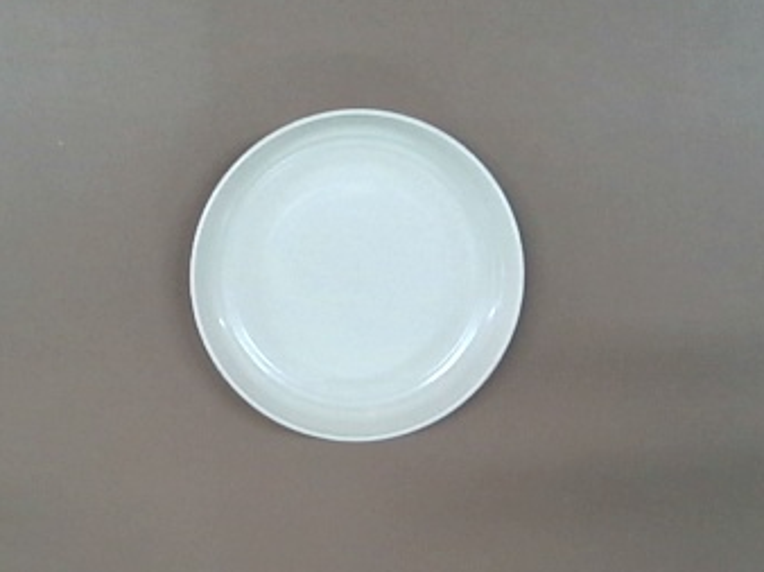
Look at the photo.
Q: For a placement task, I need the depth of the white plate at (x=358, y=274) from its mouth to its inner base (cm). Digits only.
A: 1.8
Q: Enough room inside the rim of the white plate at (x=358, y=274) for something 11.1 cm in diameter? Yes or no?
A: Yes
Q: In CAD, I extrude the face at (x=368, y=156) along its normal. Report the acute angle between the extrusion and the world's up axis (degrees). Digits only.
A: 20
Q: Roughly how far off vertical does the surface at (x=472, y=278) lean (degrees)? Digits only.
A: 68
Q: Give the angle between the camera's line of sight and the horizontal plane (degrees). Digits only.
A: 82
